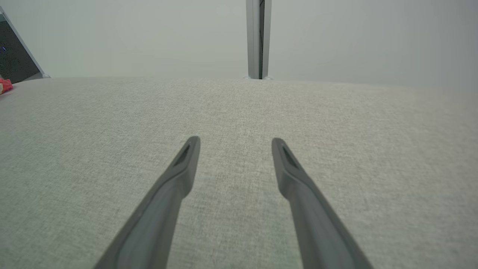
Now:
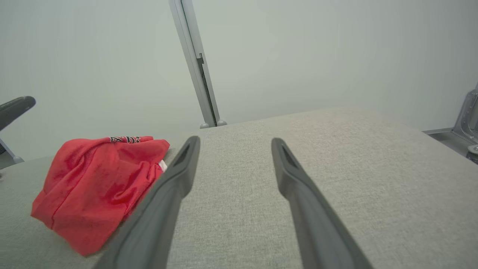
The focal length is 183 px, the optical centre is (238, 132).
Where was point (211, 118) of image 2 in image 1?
[257, 73]
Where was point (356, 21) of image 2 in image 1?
out of view
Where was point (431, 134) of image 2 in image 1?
out of view
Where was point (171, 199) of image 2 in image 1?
on the gripper
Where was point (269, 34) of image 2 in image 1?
out of view
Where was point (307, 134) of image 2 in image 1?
[438, 120]
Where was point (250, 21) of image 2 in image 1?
out of view
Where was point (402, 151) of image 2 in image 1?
out of view
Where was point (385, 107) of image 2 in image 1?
out of view
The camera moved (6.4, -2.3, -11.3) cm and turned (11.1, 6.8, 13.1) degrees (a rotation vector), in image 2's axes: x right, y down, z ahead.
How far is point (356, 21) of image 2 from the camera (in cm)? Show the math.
In image 1: out of view, so can't triangulate
Depth ≈ 55.0 cm
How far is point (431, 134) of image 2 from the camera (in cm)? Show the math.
In image 1: out of view, so can't triangulate
Depth ≈ 70.8 cm
